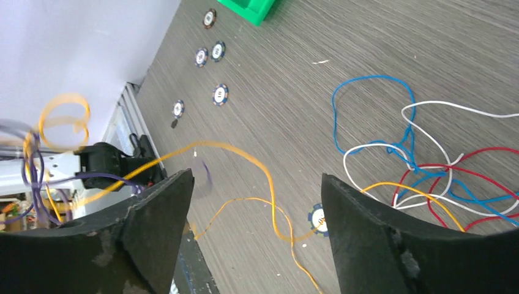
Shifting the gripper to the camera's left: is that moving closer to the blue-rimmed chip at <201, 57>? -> Yes.
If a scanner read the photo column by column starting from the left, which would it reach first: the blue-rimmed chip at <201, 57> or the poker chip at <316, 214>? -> The blue-rimmed chip.
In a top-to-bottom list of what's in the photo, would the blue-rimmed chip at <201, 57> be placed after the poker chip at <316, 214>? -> No.
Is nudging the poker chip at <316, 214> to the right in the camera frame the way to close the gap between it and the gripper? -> No.
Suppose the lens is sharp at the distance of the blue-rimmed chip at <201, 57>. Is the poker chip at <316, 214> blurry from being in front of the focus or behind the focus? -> In front of the focus.
